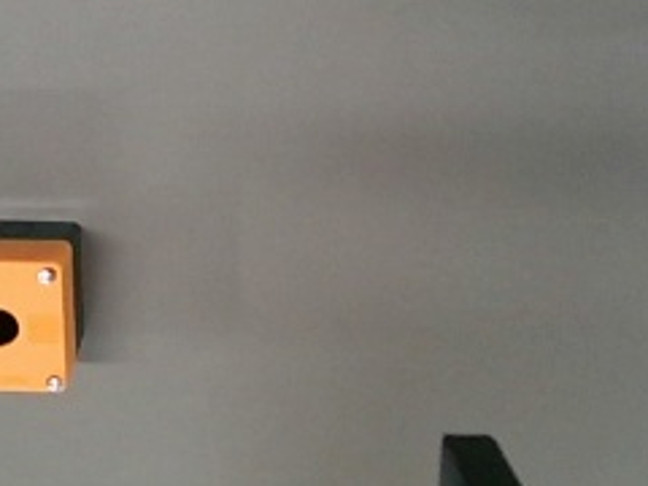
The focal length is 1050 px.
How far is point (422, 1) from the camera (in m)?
0.575
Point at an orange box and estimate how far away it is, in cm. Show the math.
Position in the image: (6, 282)
Endpoints: (8, 222), (8, 390)
Span in pixels = 390 - 222 = 168 px
True span ≈ 9.4 cm
Depth = focal length * true span / span in pixels = 1050 * 9.4 / 168 = 58.8 cm
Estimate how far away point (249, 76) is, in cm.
59.1
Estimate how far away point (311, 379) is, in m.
0.634
